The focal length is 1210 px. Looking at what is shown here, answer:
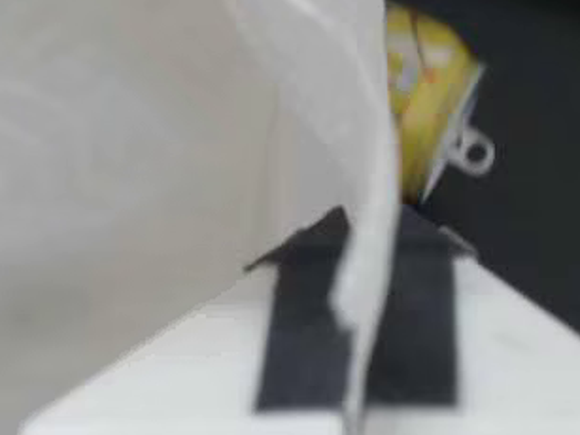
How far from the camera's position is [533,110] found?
0.461 meters

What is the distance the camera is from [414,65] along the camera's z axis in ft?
1.242

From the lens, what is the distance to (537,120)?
0.458m

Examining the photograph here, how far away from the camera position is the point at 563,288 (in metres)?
0.403

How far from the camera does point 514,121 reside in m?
0.455

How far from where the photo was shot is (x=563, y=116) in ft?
1.513

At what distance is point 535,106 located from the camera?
463 millimetres

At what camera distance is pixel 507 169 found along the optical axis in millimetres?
438
